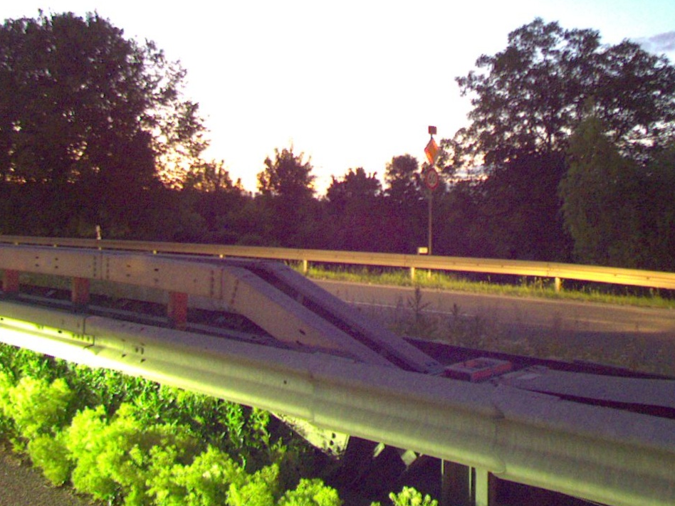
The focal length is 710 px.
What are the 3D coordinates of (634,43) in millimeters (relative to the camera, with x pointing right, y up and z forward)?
(13890, 9534, 32417)

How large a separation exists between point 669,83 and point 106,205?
2816 cm

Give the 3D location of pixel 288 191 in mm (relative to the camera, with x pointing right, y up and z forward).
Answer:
(-2818, 3498, 41165)

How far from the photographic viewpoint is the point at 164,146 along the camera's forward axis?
40527 mm

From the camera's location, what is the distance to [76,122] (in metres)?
32.7

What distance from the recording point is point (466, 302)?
47.6 feet

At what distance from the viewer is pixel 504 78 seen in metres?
32.5

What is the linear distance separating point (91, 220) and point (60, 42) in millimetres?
8491

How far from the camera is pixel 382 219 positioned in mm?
40136

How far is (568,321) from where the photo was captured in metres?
11.5

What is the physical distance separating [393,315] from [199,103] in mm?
29780

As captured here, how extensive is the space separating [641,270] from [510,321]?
26.3ft

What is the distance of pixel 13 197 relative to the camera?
141 ft

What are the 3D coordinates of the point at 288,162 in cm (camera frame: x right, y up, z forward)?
(-289, 522, 4179)

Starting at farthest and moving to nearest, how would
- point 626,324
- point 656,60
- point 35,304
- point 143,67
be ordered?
point 143,67 > point 656,60 > point 626,324 > point 35,304

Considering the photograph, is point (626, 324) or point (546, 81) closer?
point (626, 324)

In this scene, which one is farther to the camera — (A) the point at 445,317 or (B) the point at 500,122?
(B) the point at 500,122

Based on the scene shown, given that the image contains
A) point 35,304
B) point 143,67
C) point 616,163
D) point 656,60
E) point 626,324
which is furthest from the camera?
point 143,67

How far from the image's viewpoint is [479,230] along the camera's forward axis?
122 feet

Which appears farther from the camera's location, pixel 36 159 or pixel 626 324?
pixel 36 159

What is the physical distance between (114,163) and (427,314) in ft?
81.5

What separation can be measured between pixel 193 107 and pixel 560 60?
18.1 meters

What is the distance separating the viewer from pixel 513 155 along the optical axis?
32162 millimetres
